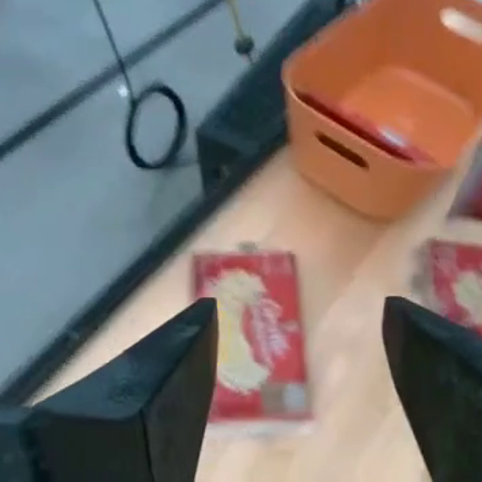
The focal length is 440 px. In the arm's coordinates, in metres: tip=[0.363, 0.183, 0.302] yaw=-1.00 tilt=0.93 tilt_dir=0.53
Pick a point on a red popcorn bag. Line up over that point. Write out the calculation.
Red popcorn bag: pixel (250, 331)
Spot straight below the gripper: (257, 463)
Error right in the picture ~ -0.009 m
Error up in the picture ~ 0.107 m
Picture right, in the arm's axes = (cos(yaw), sin(yaw)) = (cos(-1.00), sin(-1.00)) = (0.540, -0.841)
Picture up, in the arm's axes = (-sin(yaw), cos(yaw)) = (0.841, 0.540)
Move = error right * picture right + error up * picture up = -0.009 * (0.540, -0.841) + 0.107 * (0.841, 0.540) = (0.085, 0.065) m
Goal = tip + move = (0.363, 0.183) + (0.085, 0.065) = (0.448, 0.248) m
Length of the move = sqrt(0.085**2 + 0.065**2) = 0.107 m
Already lined up (within 0.02 m)? 0.107 >= 0.02, so no
